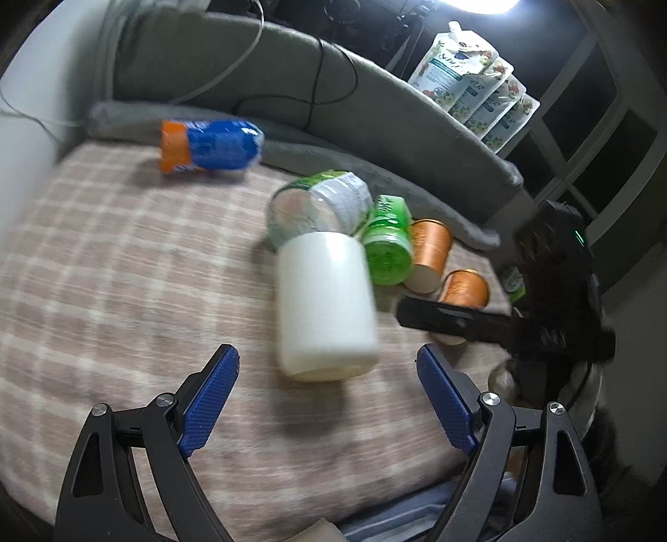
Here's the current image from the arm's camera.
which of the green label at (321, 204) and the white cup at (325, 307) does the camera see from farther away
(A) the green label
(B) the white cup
(A) the green label
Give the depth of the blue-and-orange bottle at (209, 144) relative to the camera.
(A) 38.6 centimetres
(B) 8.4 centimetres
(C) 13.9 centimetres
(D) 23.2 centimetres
(D) 23.2 centimetres
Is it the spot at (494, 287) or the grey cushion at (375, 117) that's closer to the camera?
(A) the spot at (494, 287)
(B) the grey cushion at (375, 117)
(B) the grey cushion at (375, 117)
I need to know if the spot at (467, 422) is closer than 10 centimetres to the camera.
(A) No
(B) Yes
(B) Yes
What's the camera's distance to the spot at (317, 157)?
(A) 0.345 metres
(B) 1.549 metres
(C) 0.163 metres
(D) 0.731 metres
(A) 0.345 metres
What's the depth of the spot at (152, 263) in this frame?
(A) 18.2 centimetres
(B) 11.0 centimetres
(A) 18.2 centimetres
